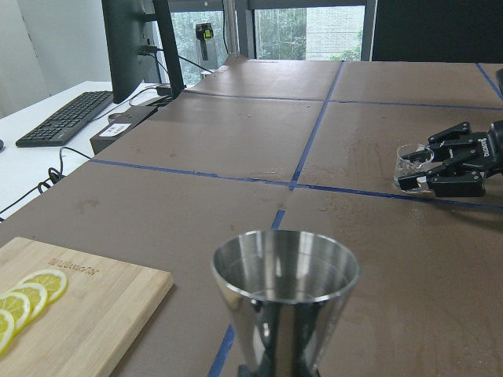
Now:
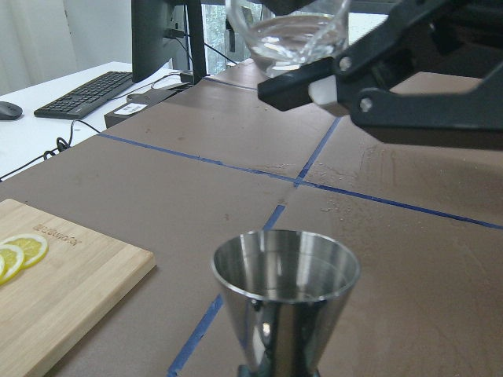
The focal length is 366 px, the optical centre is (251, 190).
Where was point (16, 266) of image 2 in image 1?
[42, 303]
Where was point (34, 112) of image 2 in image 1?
[16, 143]
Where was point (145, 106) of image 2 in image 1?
[128, 125]
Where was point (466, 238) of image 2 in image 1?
[455, 220]
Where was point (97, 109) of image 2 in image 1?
[78, 133]
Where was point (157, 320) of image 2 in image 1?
[186, 335]
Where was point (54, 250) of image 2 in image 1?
[74, 282]
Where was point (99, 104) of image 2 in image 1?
[80, 127]
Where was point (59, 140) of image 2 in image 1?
[50, 170]
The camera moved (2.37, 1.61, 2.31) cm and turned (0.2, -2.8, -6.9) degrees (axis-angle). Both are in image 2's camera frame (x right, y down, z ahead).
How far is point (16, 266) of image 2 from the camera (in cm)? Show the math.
Same point in image 1: (42, 303)
Lens distortion: small
With the camera's turn undone = (42, 303) rotated by (-0.2, 2.8, 6.9) degrees = (53, 277)
Disparity in x = 53 - 16 = 37 px
Pixels from centre = 53 - 251 = -198 px
Depth = (focal length * move right - pixels from centre * move ahead) / disparity = (366 * 2.37 - (-198) * 2.31) / 37 = (867.42 - (-457.38)) / 37 = 1324.8 / 37 = 35.8 cm
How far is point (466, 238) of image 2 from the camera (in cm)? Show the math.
Same point in image 1: (455, 220)
Lens distortion: small
With the camera's turn undone = (455, 220) rotated by (-0.2, 2.8, 6.9) degrees = (474, 248)
Disparity in y = 248 - 238 = 10 px
Pixels from centre = 248 - 190 = 58 px
Depth = (focal length * move down - pixels from centre * move ahead) / disparity = (366 * 1.61 - 58 * 2.31) / 10 = (589.26 - 133.98) / 10 = 455.28 / 10 = 45.5 cm
